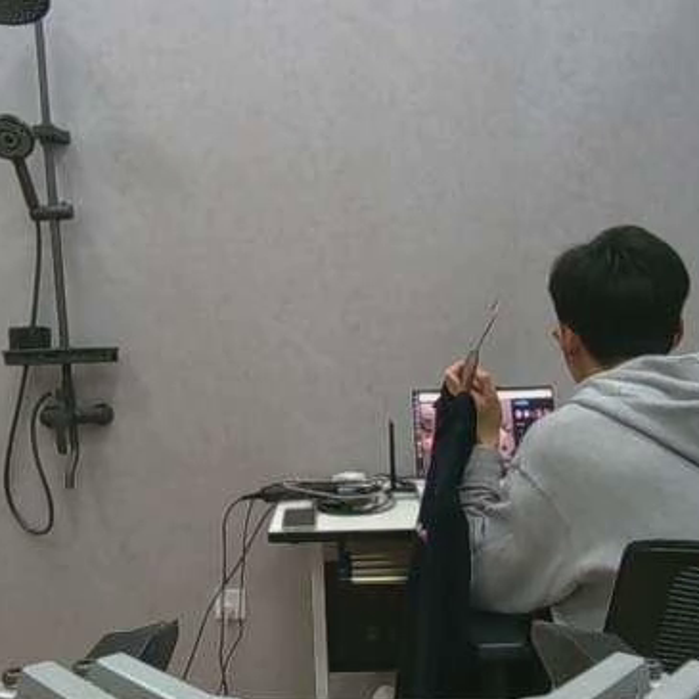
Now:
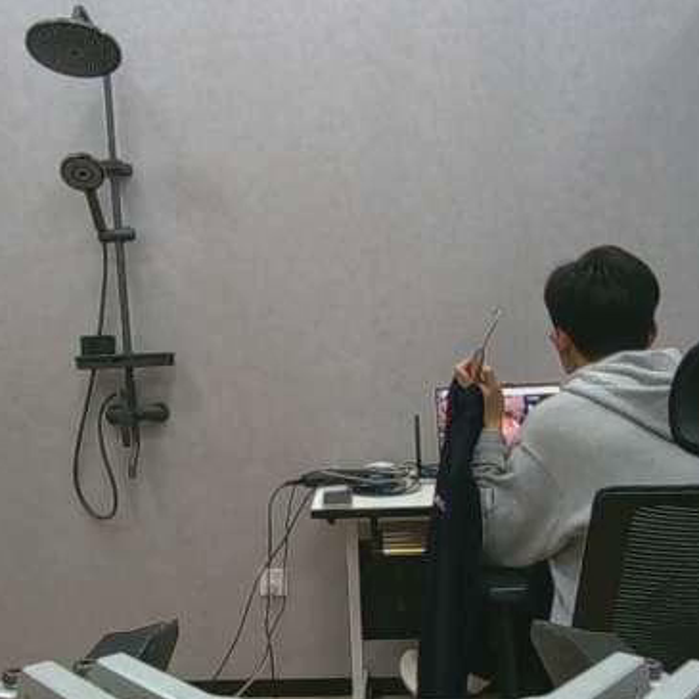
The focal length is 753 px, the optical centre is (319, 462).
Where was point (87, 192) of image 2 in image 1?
[14, 161]
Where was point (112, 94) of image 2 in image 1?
[45, 49]
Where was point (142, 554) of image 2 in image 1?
[82, 573]
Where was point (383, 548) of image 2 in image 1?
[352, 576]
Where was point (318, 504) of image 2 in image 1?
[278, 525]
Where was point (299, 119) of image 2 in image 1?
[260, 83]
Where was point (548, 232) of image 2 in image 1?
[539, 217]
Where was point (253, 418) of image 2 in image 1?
[207, 421]
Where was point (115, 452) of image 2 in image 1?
[50, 459]
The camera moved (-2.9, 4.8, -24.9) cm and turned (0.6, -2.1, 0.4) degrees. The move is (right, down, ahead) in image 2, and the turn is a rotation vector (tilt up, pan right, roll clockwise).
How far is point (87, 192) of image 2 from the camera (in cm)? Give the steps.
Same point in image 1: (14, 161)
Lens distortion: small
Without the rotation = (14, 161) rotated by (-0.6, 2.1, -0.4) degrees = (45, 176)
Shift in x = 45 - 87 = -42 px
Pixels from centre = 45 - 319 = -274 px
Depth = (focal length * move right - pixels from centre * move ahead) / shift = (753 * (-2.9) - (-274) * (-24.9)) / (-42) = (-2183.7 - 6822.6) / (-42) = -9006.3 / (-42) = 214.4 cm
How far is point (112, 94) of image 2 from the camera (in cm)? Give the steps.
Same point in image 1: (45, 49)
Lens distortion: small
Without the rotation = (45, 49) rotated by (-0.6, 2.1, -0.4) degrees = (75, 66)
Shift in x = 75 - 112 = -37 px
Pixels from centre = 75 - 319 = -244 px
Depth = (focal length * move right - pixels from centre * move ahead) / shift = (753 * (-2.9) - (-244) * (-24.9)) / (-37) = (-2183.7 - 6075.6) / (-37) = -8259.3 / (-37) = 223.2 cm
